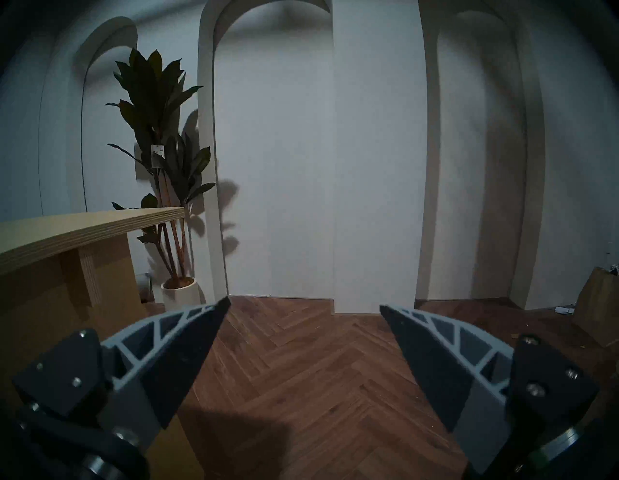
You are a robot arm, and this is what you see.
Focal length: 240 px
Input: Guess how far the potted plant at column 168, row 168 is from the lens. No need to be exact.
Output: 1.25 metres
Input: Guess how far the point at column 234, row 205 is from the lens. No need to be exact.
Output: 1.59 metres
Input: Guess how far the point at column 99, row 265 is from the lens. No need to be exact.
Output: 0.31 metres
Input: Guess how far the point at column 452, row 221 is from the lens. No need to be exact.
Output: 1.46 metres
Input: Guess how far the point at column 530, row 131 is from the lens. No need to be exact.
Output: 1.22 metres
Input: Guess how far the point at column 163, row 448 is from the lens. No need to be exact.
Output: 0.40 metres
